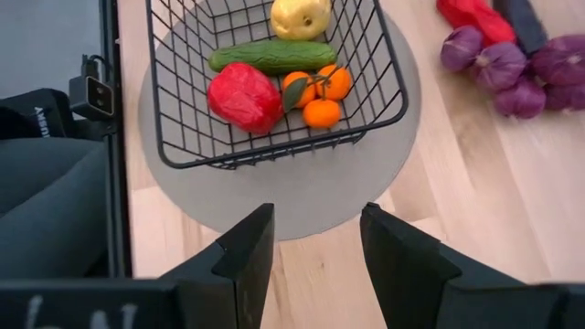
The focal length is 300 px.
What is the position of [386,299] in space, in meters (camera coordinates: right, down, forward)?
(0.028, 0.040, 0.086)

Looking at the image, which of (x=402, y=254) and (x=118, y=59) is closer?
(x=402, y=254)

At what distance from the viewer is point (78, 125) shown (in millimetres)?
709

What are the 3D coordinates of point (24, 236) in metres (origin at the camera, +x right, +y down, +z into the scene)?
(-0.435, 0.119, 0.477)

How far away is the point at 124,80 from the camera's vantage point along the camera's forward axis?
435mm

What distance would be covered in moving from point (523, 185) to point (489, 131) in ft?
0.237

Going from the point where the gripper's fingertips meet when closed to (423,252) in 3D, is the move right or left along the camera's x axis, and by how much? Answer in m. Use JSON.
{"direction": "right", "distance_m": 0.020}

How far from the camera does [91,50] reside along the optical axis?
1521mm

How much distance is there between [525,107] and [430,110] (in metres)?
0.095

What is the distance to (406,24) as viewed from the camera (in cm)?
39.9

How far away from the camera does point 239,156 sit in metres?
0.262

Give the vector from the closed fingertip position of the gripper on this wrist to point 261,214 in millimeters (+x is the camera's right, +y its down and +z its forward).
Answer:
(-20, -3, -17)

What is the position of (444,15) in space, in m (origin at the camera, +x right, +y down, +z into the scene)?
(0.203, -0.196, 0.389)

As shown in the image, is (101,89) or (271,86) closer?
(271,86)

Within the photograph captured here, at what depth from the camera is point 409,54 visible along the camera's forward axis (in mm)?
389

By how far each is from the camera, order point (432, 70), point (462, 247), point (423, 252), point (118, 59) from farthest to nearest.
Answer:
1. point (118, 59)
2. point (432, 70)
3. point (462, 247)
4. point (423, 252)

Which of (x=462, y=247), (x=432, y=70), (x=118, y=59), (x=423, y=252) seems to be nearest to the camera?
(x=423, y=252)

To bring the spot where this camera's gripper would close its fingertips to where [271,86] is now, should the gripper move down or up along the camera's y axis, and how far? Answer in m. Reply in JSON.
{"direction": "up", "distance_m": 0.105}

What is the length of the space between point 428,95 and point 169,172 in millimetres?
350

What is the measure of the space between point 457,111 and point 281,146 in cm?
24.4

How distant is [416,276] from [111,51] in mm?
522

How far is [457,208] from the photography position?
34.1cm

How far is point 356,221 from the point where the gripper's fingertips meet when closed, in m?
0.255

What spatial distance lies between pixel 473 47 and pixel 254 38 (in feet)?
0.912

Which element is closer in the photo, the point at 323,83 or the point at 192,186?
the point at 323,83

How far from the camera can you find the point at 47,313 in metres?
0.034

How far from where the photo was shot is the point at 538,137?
1.142 ft
